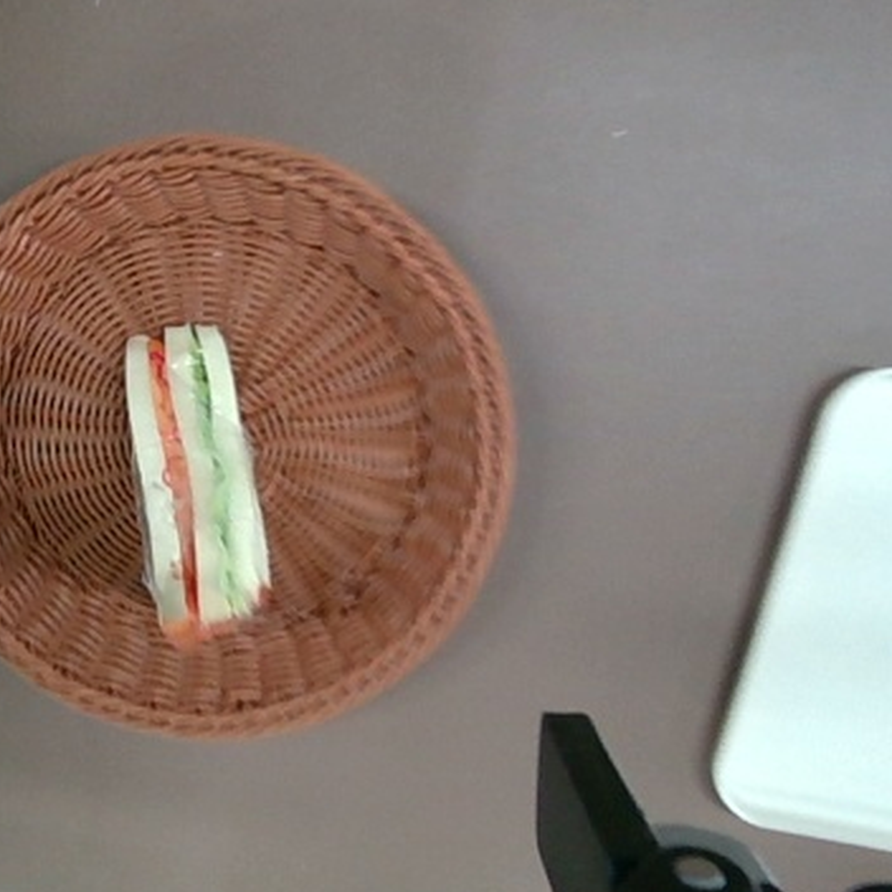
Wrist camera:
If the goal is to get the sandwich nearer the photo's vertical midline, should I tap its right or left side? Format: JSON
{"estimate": "left"}
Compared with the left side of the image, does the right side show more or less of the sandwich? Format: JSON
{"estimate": "less"}
